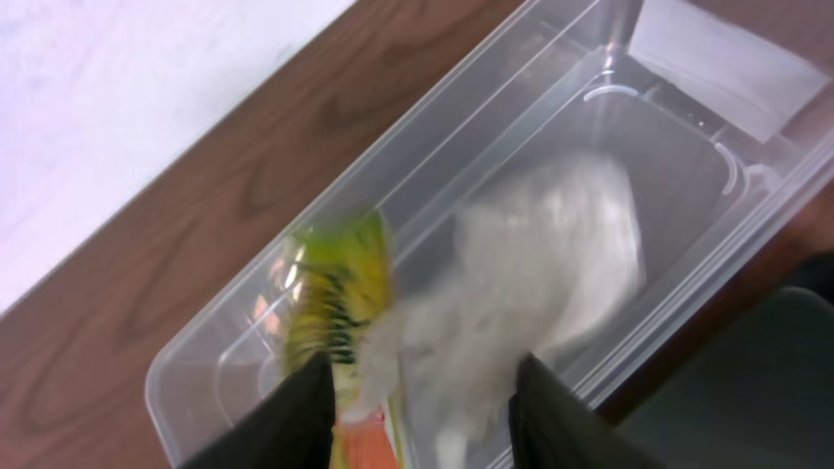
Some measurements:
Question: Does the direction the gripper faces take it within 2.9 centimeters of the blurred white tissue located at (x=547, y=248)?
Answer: no

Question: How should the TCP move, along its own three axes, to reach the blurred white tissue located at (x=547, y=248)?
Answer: right: 6.7 centimeters, then down: 2.4 centimeters, then forward: 11.8 centimeters

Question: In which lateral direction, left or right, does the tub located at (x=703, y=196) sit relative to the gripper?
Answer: right

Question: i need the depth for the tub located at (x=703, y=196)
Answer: 23.0 centimeters

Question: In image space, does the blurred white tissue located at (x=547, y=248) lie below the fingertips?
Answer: no

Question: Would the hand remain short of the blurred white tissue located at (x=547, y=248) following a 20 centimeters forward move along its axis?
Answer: no

